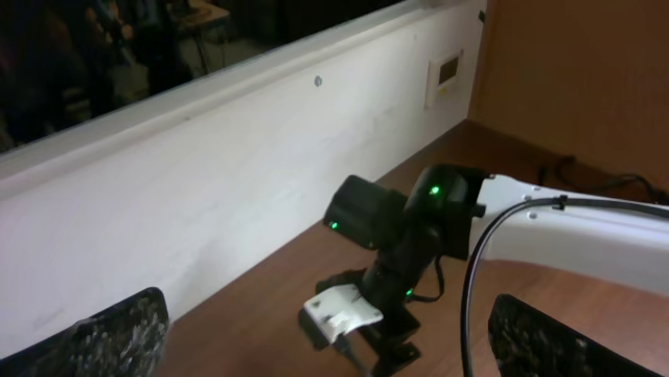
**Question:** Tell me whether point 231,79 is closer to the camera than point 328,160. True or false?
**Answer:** True.

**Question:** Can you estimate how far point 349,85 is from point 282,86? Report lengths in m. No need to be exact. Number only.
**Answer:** 0.16

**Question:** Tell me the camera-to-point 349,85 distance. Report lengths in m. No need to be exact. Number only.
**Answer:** 0.67

